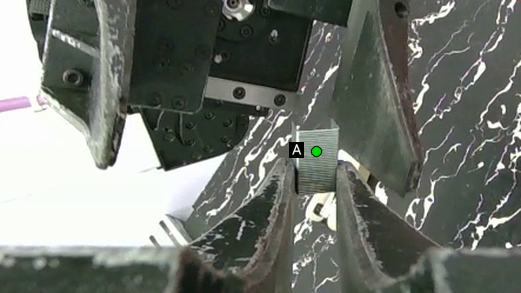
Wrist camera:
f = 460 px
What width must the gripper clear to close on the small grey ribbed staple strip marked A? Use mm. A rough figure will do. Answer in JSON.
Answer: {"value_mm": 13}
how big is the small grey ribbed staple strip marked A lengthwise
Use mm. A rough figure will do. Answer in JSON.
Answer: {"value_mm": 19}
